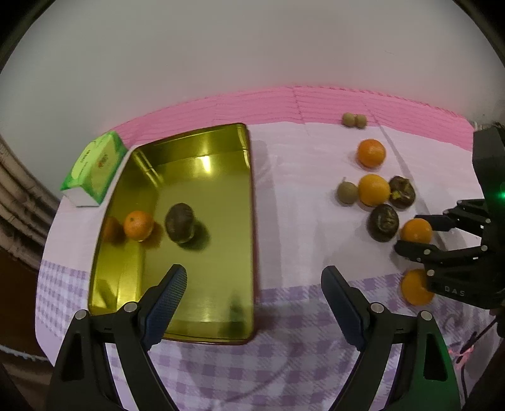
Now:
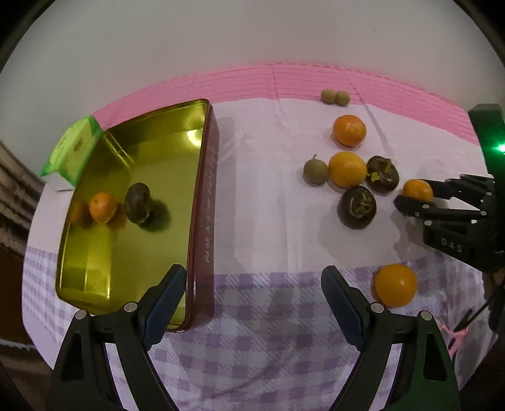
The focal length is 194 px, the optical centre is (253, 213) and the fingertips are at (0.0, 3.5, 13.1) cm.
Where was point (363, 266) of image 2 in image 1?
[391, 274]
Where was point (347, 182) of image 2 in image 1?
[374, 201]
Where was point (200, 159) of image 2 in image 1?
[250, 180]
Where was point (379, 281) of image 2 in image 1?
[405, 285]
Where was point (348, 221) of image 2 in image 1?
[377, 235]
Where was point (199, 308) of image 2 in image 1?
[259, 319]
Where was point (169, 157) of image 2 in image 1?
[201, 179]
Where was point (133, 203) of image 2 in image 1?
[178, 223]
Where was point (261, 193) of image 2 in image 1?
[300, 213]
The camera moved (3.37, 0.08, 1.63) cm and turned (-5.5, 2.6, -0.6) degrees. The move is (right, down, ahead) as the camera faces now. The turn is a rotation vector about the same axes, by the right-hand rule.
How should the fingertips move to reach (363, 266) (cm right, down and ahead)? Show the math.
In image 1: (391, 274)
Lens distortion: too large to triangulate
Estimated depth ≈ 15.1 cm
Right of the camera ≈ 9.9 cm
Down from the camera ≈ 4.8 cm
From the fingertips = (right, down, depth) - fingertips = (9.9, 4.8, 15.1) - (0.0, 3.5, 13.1) = (9.9, 1.3, 2.0) cm
Between the fingers? no
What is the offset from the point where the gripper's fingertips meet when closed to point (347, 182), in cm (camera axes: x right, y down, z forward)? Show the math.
In image 1: (374, 201)
Lens distortion: too large to triangulate
Estimated depth ≈ 17.0 cm
Right of the camera ≈ 9.1 cm
Down from the camera ≈ -3.0 cm
From the fingertips = (right, down, depth) - fingertips = (9.1, -3.0, 17.0) - (0.0, 3.5, 13.1) = (9.1, -6.5, 3.9) cm
Between the fingers? no
